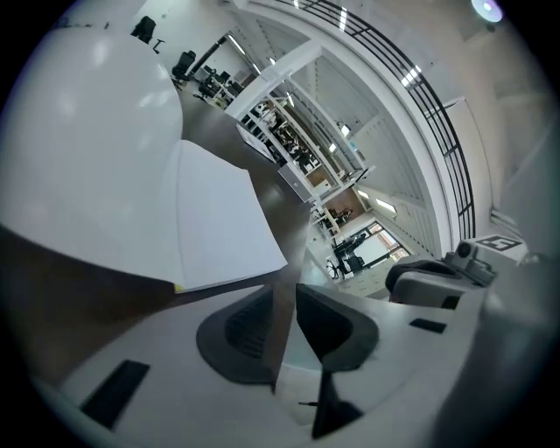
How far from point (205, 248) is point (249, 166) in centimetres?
38.3

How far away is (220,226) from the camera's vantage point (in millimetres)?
196

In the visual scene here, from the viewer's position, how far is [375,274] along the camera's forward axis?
312.7 cm

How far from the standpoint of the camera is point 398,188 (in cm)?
277.6

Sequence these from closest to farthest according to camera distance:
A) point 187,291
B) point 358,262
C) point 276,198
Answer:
1. point 187,291
2. point 276,198
3. point 358,262

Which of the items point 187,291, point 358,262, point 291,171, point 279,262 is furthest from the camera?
point 358,262

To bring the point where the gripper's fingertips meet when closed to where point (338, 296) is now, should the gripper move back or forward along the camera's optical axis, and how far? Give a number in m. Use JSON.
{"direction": "back", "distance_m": 0.030}

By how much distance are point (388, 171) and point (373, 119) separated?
4.839 feet

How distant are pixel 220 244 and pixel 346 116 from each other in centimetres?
432.1

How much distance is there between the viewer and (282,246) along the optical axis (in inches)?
12.97

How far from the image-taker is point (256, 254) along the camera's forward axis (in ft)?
0.76

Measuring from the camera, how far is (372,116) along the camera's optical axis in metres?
1.99

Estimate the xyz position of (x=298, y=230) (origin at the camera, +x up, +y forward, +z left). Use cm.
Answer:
(-3.2, 48.1, -5.9)

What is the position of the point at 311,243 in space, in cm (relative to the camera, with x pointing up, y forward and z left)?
(-60.6, 358.0, -80.8)

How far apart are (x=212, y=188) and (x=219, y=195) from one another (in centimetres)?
1.8

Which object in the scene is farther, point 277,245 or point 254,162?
point 254,162

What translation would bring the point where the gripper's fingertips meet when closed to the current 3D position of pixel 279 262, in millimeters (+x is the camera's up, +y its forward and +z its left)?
(-36, 169, 15)

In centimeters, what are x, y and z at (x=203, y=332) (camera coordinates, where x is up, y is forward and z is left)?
(-5.3, 4.7, 3.8)

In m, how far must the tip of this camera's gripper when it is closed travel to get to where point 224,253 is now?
0.11

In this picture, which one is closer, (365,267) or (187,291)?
(187,291)

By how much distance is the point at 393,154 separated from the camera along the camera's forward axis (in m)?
2.17

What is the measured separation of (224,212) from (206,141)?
0.816 feet

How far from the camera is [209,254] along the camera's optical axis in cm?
15.4

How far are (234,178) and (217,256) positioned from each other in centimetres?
20.9

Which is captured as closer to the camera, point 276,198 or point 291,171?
point 276,198

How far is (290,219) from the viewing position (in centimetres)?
48.1

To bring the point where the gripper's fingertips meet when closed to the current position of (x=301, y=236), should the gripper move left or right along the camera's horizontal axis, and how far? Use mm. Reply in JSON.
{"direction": "right", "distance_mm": 59}
